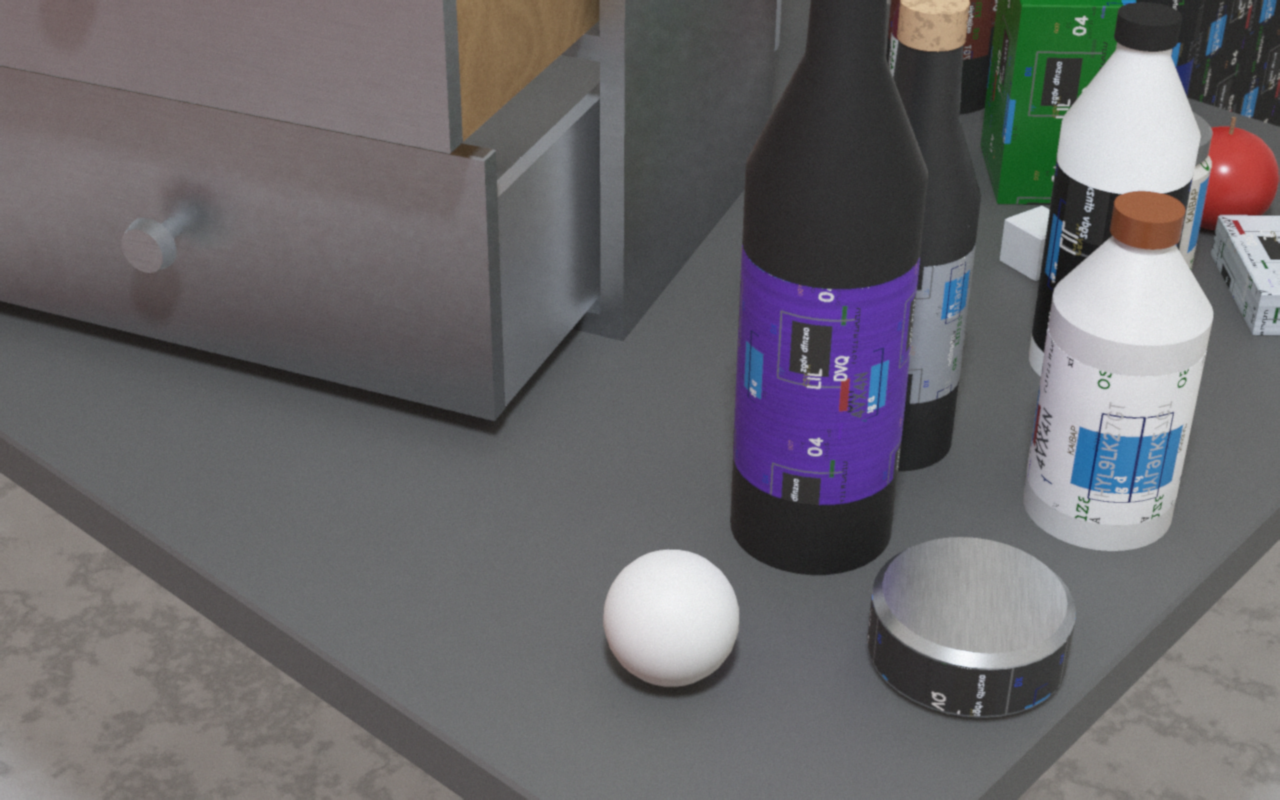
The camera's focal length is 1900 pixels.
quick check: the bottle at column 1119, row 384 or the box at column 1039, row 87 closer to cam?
The bottle
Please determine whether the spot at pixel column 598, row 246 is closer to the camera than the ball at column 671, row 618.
No
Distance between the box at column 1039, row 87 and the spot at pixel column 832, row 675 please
46.4 cm
